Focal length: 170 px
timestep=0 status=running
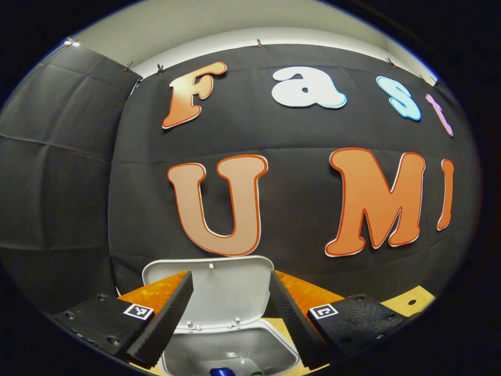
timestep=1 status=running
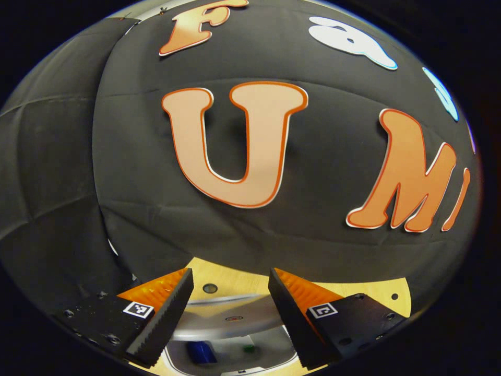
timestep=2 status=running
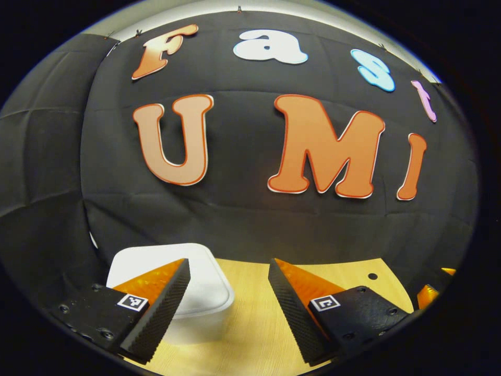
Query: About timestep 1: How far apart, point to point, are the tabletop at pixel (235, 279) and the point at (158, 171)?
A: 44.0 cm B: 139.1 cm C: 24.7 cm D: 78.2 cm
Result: A
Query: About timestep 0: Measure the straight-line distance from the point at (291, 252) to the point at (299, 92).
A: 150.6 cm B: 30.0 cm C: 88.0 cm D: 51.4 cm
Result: D
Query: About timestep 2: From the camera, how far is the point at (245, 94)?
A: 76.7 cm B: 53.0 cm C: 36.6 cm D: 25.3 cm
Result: C
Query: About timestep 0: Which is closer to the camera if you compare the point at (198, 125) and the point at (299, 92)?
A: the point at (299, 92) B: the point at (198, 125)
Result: A
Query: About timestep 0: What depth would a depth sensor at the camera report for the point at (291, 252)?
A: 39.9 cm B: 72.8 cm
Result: A
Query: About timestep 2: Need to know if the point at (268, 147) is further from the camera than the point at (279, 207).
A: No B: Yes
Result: A
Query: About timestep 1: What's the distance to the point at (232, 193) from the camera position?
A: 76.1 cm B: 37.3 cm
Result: B
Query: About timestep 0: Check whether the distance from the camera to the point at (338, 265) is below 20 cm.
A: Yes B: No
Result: B
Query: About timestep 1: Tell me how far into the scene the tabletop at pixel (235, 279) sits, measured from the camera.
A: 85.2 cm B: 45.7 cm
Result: B
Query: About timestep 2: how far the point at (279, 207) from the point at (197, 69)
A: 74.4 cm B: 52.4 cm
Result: B
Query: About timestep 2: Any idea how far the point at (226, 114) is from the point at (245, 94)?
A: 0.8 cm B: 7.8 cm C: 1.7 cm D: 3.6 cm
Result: B
